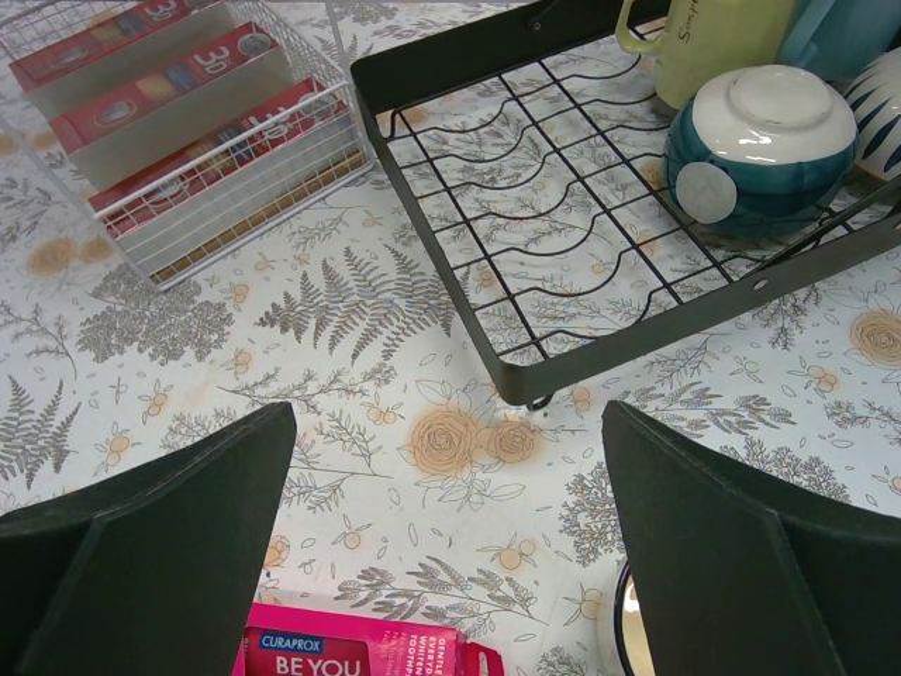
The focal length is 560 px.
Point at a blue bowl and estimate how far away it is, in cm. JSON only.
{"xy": [749, 172], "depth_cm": 32.1}
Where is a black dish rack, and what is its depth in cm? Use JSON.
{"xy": [545, 324], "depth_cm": 36.2}
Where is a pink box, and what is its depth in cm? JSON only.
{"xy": [292, 641], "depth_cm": 26.2}
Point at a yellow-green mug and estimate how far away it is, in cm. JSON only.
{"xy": [711, 38], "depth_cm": 36.7}
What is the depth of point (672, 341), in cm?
32.6
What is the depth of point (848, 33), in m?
0.39
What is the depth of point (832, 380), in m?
0.33
